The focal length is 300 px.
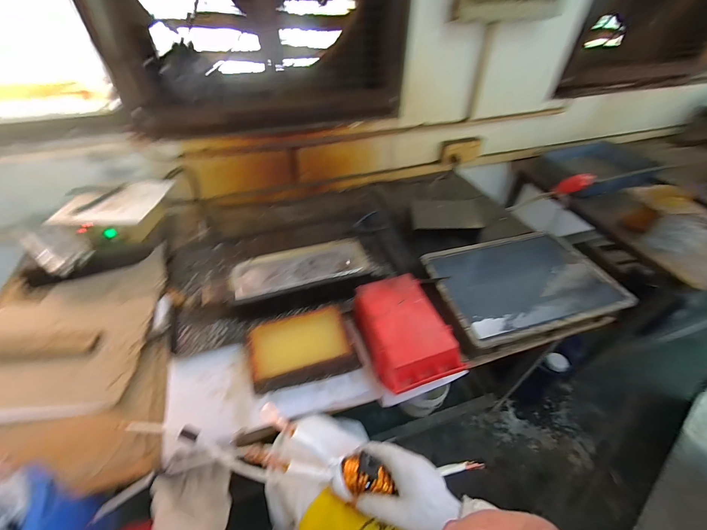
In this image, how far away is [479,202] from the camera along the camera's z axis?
111.8 centimetres

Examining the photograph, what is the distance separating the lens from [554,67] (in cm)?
113.9

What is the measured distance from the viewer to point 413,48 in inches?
39.48

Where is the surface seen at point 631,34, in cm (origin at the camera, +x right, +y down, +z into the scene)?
(124.3, -103.1, 134.2)

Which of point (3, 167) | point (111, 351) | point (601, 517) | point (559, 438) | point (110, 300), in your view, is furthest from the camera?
point (559, 438)

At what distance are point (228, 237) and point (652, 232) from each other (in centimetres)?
143.9

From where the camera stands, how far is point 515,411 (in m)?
1.371

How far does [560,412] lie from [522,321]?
0.789 m

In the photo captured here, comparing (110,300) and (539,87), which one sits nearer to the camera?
(110,300)

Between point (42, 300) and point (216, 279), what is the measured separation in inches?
19.41

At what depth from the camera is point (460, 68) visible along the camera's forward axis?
100.1cm

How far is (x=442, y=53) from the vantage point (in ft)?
3.187

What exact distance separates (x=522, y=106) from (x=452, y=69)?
1.624 ft

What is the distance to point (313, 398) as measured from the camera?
61.2 centimetres

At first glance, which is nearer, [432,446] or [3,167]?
[3,167]

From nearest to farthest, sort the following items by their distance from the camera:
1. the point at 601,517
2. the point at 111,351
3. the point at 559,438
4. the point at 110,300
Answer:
the point at 111,351
the point at 110,300
the point at 601,517
the point at 559,438

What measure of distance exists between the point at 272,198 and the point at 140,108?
0.447m

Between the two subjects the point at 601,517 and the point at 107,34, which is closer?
the point at 107,34

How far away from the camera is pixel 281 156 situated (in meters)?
1.076

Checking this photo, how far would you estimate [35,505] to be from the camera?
1.281 ft

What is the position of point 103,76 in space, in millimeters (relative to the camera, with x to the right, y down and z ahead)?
(-716, -540, 860)

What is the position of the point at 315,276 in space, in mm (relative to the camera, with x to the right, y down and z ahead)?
(-94, 27, 733)

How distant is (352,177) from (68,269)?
0.971 m
